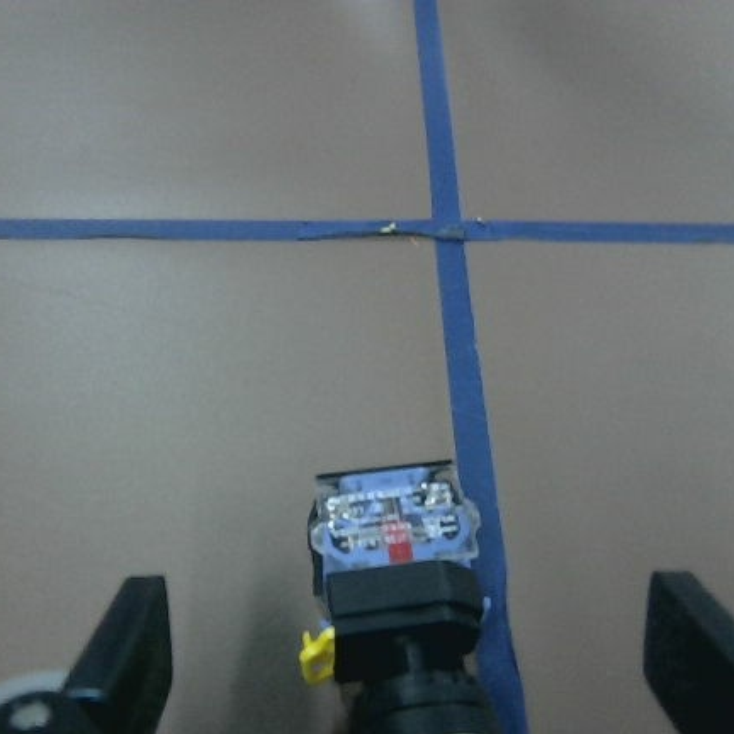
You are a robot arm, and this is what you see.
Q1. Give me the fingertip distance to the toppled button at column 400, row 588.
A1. 0.1 in from the fingertips.

